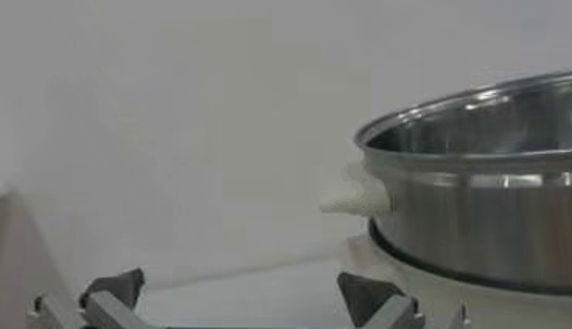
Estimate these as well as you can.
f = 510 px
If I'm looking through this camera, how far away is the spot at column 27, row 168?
Around 28.4 inches.
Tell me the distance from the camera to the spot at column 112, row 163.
Around 28.4 inches.
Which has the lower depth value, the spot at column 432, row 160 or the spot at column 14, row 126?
The spot at column 432, row 160.
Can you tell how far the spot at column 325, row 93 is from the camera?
Around 27.9 inches.
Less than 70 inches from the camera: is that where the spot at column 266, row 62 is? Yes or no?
Yes.
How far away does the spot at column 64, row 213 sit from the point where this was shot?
Around 28.9 inches.
